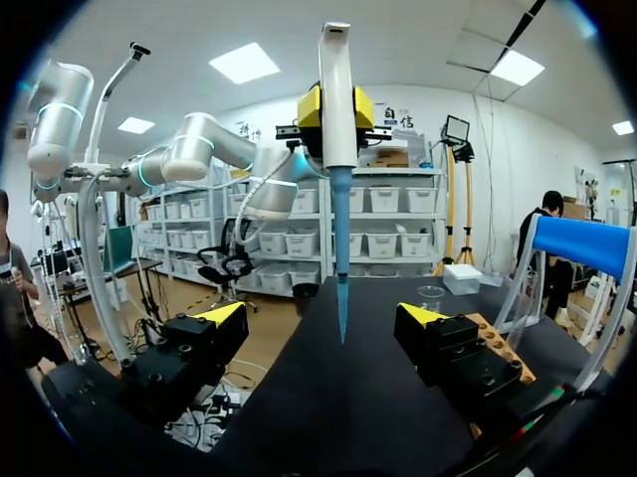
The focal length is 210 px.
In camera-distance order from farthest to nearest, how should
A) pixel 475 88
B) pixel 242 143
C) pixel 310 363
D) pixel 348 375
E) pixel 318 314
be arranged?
pixel 475 88, pixel 242 143, pixel 318 314, pixel 310 363, pixel 348 375

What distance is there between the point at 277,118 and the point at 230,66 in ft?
3.454

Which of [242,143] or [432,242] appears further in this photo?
[432,242]

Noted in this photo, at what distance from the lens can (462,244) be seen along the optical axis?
6.902 ft

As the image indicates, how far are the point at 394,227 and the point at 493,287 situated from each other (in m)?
1.700

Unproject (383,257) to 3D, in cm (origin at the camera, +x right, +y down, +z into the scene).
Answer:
(56.6, 23.6, 188.5)

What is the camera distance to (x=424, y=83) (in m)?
1.952

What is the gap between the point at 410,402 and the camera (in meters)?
0.210

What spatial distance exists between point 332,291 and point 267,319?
143.5 centimetres

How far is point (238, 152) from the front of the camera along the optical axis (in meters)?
0.593

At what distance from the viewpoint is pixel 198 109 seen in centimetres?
244.3

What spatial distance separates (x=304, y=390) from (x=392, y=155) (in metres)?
2.177

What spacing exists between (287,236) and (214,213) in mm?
1071

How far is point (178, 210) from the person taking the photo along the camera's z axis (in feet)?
8.269

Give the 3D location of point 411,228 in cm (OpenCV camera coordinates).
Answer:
(99.0, -4.9, 219.8)

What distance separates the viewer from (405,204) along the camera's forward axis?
1.967 meters

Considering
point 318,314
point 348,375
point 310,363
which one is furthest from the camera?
point 318,314

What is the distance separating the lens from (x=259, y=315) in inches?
74.70

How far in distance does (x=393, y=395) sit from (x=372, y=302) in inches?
13.57

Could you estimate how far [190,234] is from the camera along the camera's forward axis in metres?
2.436

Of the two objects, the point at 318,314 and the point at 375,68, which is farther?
the point at 375,68

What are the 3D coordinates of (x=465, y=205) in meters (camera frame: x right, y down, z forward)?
(1.687, -0.323, 2.058)
